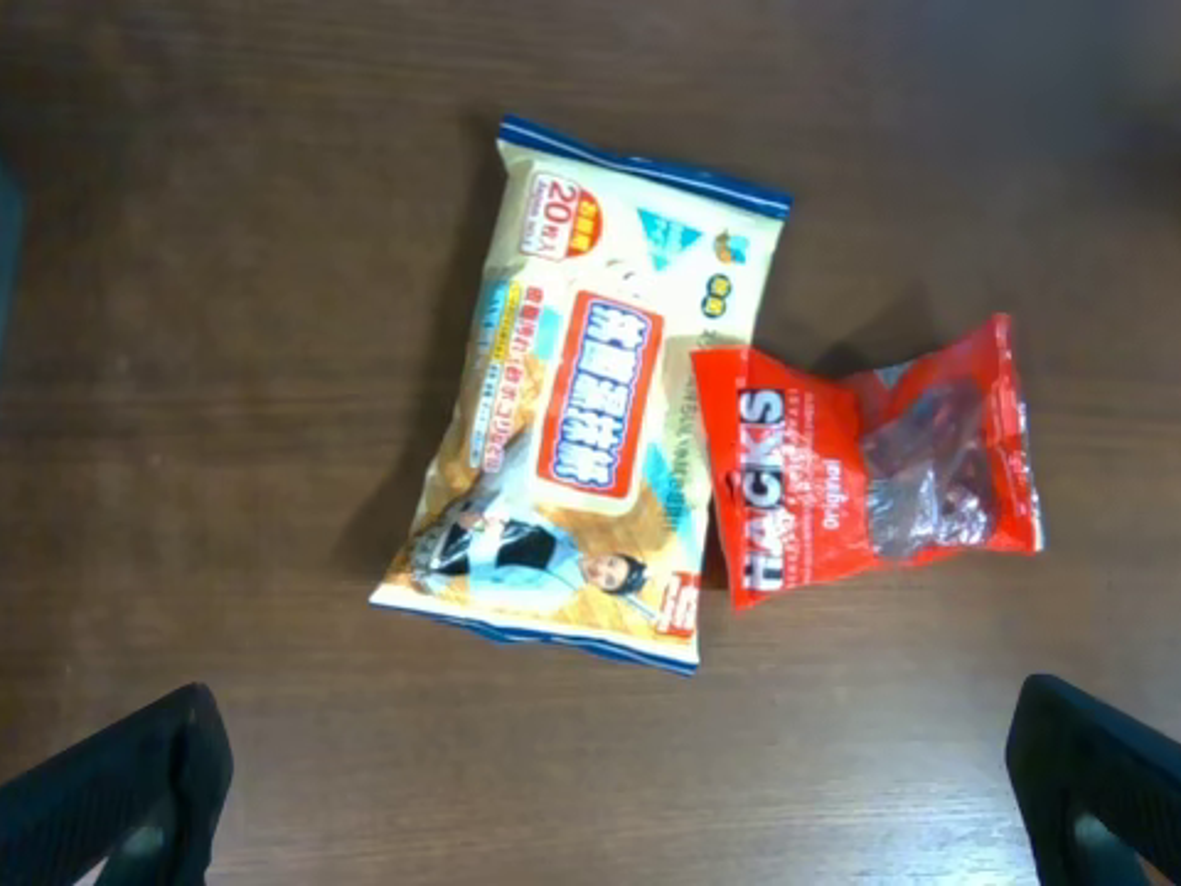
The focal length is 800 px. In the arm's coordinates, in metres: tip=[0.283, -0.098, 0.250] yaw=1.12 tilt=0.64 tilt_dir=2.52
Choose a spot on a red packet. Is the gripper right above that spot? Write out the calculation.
Red packet: pixel (882, 468)
Spot straight below the gripper: (547, 625)
Gap right in the picture ≈ 0.141 m
Gap up in the picture ≈ 0.066 m
Picture right, in the arm's axes = (cos(yaw), sin(yaw)) = (cos(1.12), sin(1.12)) = (0.436, 0.900)
Picture up, in the arm's axes = (-sin(yaw), cos(yaw)) = (-0.900, 0.436)
Move = gap right · picture right + gap up · picture up = 0.141 · (0.436, 0.900) + 0.066 · (-0.900, 0.436) = (0.002, 0.156) m
Target = tip + move = (0.283, -0.098) + (0.002, 0.156) = (0.285, 0.058) m
Length of the move = √(0.002² + 0.156²) = 0.156 m
Lined up (within 0.02 m)? 0.156 ≥ 0.02, so no
